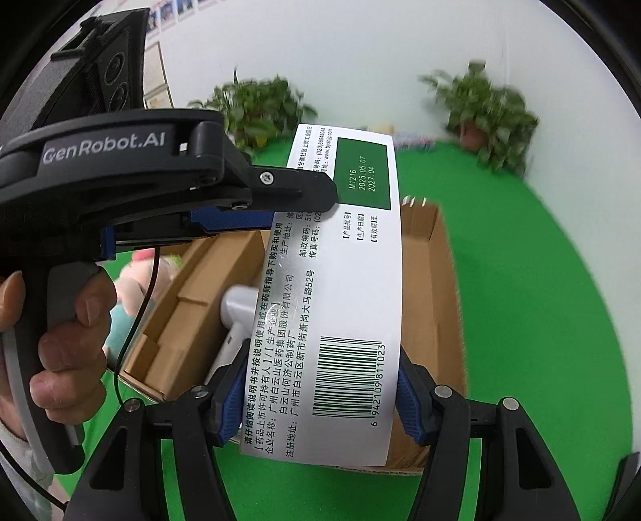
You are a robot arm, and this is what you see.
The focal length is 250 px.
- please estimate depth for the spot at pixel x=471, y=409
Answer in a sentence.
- In this image, the depth of the spot at pixel x=471, y=409 is roughly 6.7 cm.
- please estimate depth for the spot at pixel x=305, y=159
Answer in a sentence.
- In this image, the depth of the spot at pixel x=305, y=159 is roughly 13.0 cm.
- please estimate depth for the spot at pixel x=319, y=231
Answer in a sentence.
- In this image, the depth of the spot at pixel x=319, y=231 is roughly 11.3 cm.
